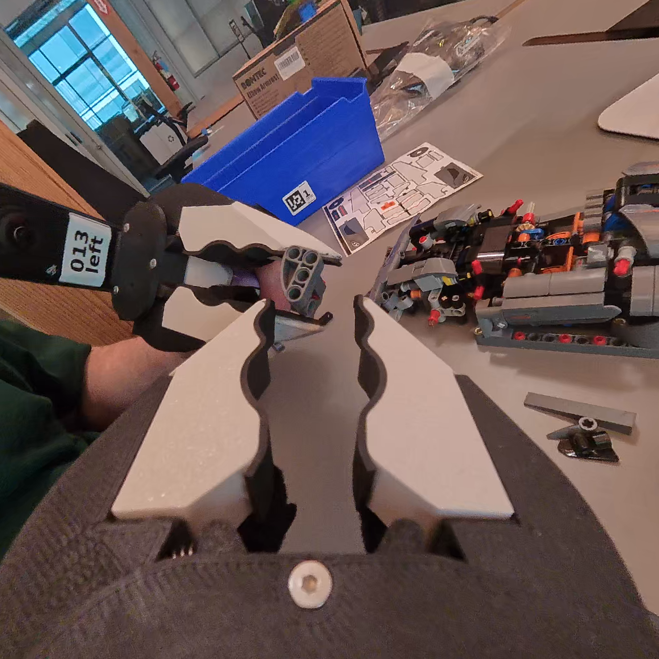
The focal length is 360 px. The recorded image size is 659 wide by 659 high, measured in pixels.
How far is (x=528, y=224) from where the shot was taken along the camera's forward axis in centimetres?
26.5

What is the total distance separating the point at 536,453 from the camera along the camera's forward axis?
7.5 centimetres

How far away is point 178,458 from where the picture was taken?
0.069 meters

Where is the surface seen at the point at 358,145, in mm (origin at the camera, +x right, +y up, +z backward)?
(37, 243, -480)

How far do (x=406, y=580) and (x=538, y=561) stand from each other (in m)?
0.023

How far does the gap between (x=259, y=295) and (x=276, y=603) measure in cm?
20.2

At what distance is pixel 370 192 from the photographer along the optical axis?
0.470 metres

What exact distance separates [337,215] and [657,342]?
0.355 meters

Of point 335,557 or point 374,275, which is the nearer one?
point 335,557

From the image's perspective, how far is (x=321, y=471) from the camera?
24.9 centimetres

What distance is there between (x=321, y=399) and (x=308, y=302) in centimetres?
15.9

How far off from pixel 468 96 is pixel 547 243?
0.386 meters

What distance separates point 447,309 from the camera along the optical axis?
26.5 cm

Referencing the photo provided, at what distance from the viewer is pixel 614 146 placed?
316 mm

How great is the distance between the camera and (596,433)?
0.603 ft

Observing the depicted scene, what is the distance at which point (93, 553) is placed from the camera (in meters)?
0.054

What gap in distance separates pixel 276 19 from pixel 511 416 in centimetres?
602.6

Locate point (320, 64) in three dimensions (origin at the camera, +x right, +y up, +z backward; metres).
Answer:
(-0.022, 0.592, -0.811)

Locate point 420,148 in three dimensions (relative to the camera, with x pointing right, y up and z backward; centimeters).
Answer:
(11.9, 24.0, -48.5)

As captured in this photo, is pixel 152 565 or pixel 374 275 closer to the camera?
pixel 152 565
